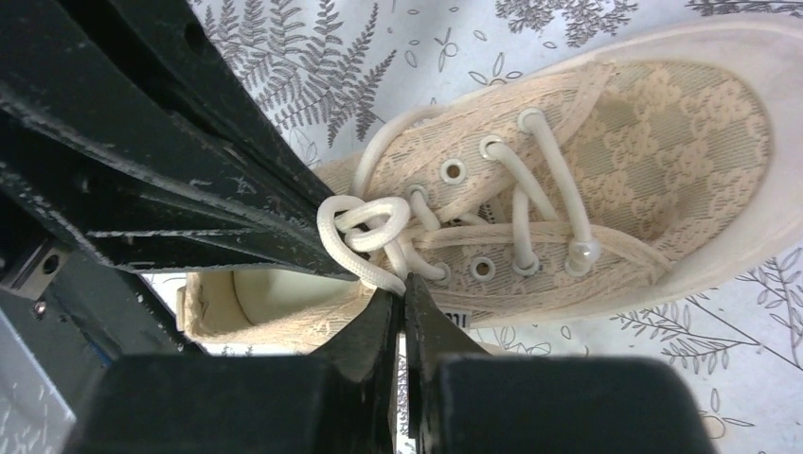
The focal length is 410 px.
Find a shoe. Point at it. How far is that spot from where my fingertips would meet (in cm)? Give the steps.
Where the fingertips would meet: at (403, 282), depth ≈ 14.9 cm
Shoe: at (659, 122), depth ≈ 13.3 cm
Ahead = object depth - fingertip depth = 13.3 - 14.9 = -1.6 cm
Right of the fingertips ≈ 8.4 cm
Down from the fingertips ≈ -5.4 cm
Distance = √(ahead² + right² + down²) = √((-1.6)² + 8.4² + (-5.4)²) = 10.1 cm
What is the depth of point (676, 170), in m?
0.132
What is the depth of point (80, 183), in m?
0.101
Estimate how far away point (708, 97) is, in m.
0.121
